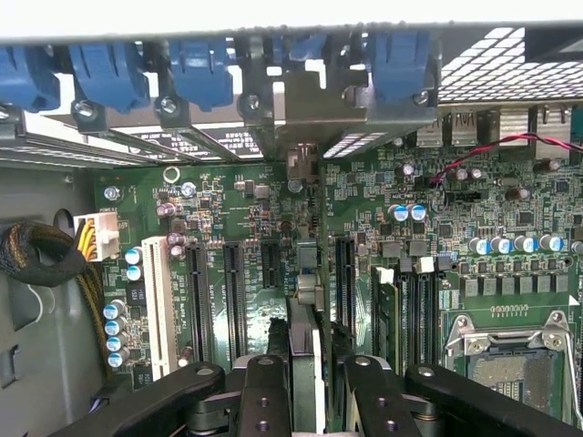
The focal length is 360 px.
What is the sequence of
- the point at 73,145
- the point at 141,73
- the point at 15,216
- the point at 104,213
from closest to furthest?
the point at 141,73 < the point at 73,145 < the point at 15,216 < the point at 104,213

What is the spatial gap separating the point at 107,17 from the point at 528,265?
23.0 centimetres

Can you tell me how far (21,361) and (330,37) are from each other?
17.1 cm

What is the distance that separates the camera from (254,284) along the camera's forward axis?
0.660 ft

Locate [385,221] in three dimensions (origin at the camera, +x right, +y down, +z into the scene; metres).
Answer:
(0.053, -0.001, 0.200)

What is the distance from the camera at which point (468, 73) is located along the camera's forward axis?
0.384 feet

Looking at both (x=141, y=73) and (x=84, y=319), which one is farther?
(x=84, y=319)

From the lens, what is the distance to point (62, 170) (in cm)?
17.7

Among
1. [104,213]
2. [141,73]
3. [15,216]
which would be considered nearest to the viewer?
[141,73]

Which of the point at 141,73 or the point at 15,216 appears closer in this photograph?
the point at 141,73

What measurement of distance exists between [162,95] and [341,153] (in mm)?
91

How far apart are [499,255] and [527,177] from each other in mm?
46

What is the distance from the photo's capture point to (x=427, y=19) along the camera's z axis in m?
0.046

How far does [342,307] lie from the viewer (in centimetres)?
19.9

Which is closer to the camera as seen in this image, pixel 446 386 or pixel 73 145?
pixel 446 386

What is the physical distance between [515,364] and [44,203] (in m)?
0.265

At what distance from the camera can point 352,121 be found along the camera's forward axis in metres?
0.088

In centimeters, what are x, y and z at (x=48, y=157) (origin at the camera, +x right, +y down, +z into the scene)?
(-8.9, -2.4, 13.1)

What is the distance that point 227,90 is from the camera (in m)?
0.078

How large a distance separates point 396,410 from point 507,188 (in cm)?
16.8

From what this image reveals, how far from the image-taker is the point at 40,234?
149 millimetres

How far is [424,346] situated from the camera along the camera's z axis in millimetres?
205

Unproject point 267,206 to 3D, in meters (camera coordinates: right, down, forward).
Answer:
(-0.013, -0.009, 0.198)
